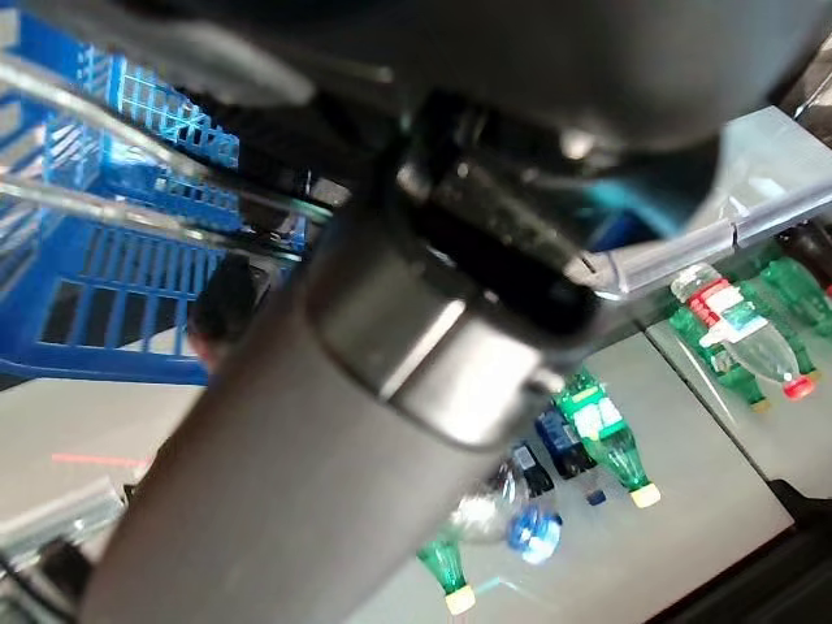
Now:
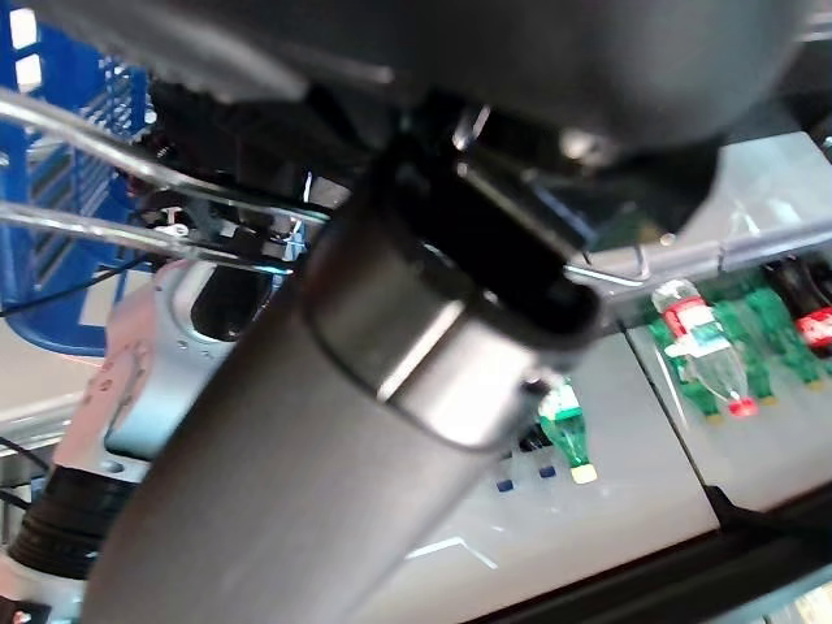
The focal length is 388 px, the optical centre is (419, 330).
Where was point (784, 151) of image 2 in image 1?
[759, 125]
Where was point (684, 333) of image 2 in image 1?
[716, 319]
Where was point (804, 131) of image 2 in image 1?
[773, 106]
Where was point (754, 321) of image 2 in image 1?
[776, 296]
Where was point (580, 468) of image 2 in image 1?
[641, 491]
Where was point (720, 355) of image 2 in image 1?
[761, 335]
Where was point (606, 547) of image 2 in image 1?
[679, 572]
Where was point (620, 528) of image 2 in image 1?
[690, 547]
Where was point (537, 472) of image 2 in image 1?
[585, 500]
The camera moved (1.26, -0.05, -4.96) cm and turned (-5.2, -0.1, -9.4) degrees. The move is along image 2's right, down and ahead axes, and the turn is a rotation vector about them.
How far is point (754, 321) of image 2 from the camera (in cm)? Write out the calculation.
Match in image 1: (776, 296)
Lens distortion: small
Without the rotation = (776, 296) rotated by (5.2, 0.1, 9.4) degrees = (783, 320)
Parallax in x = 783 - 754 = 29 px
Pixels from centre = 783 - 419 = 364 px
Depth = (focal length × move right - pixels from centre × move ahead) / parallax = (388 × 1.26 - 364 × (-4.96)) / 29 = (488.88 - (-1805.44)) / 29 = 2294.32 / 29 = 79.1 cm
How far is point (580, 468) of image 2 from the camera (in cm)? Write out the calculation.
Match in image 1: (641, 491)
Lens distortion: small
Without the rotation = (641, 491) rotated by (5.2, 0.1, 9.4) degrees = (608, 484)
Parallax in x = 608 - 580 = 28 px
Pixels from centre = 608 - 419 = 189 px
Depth = (focal length × move right - pixels from centre × move ahead) / parallax = (388 × 1.26 - 189 × (-4.96)) / 28 = (488.88 - (-937.44)) / 28 = 1426.32 / 28 = 50.9 cm
